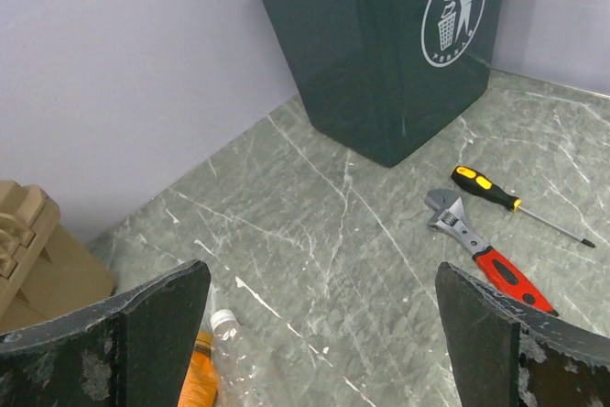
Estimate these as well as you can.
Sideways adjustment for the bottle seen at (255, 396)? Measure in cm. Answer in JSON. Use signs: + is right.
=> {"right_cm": -8.2}
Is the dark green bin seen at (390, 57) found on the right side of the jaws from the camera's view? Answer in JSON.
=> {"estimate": true}
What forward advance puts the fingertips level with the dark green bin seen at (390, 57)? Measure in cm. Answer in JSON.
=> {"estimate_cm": 37.2}
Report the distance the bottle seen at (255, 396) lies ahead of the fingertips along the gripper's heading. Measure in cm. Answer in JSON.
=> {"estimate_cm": 4.2}
